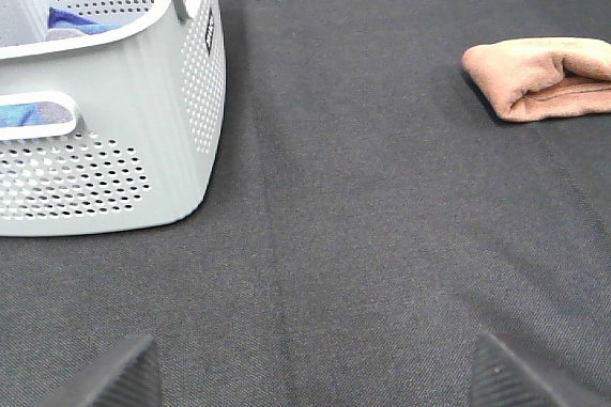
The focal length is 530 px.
Q: How far are the pincers' tips from the white bin at 125,162, in millimeters?
A: 326 millimeters.
